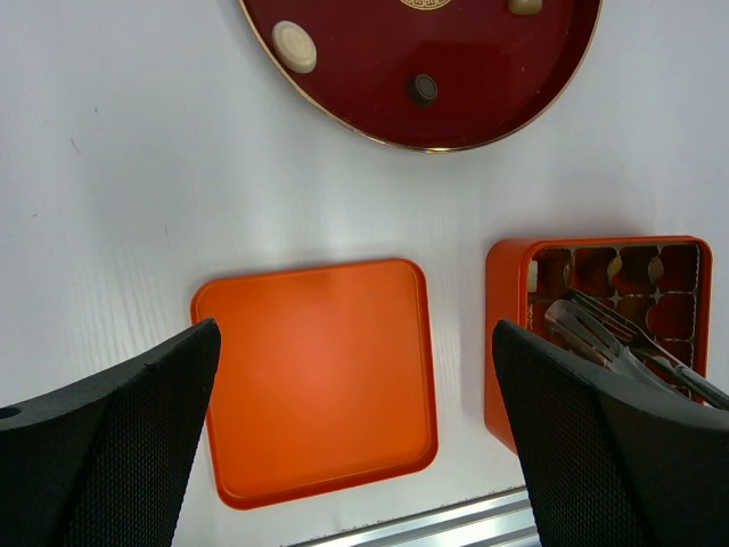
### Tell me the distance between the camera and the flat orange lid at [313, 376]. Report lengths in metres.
0.363

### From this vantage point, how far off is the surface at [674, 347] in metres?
0.389

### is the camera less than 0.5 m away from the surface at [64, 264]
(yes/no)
Yes.

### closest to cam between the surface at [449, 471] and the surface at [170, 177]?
surface at [170, 177]

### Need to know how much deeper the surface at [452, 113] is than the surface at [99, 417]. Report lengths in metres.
0.283

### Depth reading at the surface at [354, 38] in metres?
0.341

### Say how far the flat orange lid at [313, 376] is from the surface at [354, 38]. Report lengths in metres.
0.267

